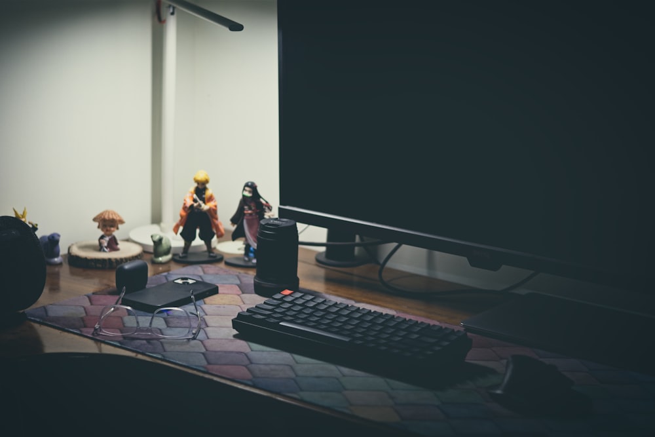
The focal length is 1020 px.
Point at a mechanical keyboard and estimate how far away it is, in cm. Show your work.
Location: (354, 335)
Opposite edges: (238, 315), (466, 354)
Size in pixels = sqrt((466 - 238)^2 + (354 - 315)^2) = 231 px
Real size ≈ 29.1 cm
Depth = focal length * real size / size in pixels = 1020 * 29.1 / 231 = 128.5 cm
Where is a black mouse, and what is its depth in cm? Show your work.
Location: (538, 389)
Opposite edges: (504, 379), (591, 406)
Size in pixels = sqrt((591 - 504)^2 + (406 - 379)^2) = 91 px
Real size ≈ 10.4 cm
Depth = focal length * real size / size in pixels = 1020 * 10.4 / 91 = 116.6 cm
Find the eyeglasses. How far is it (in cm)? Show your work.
Location: (148, 322)
Opposite edges: (98, 321), (199, 322)
Size in pixels = sqrt((199 - 98)^2 + (322 - 321)^2) = 101 px
Real size ≈ 13.4 cm
Depth = focal length * real size / size in pixels = 1020 * 13.4 / 101 = 135.3 cm
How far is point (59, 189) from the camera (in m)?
1.712
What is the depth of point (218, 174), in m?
1.941
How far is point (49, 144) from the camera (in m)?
1.680
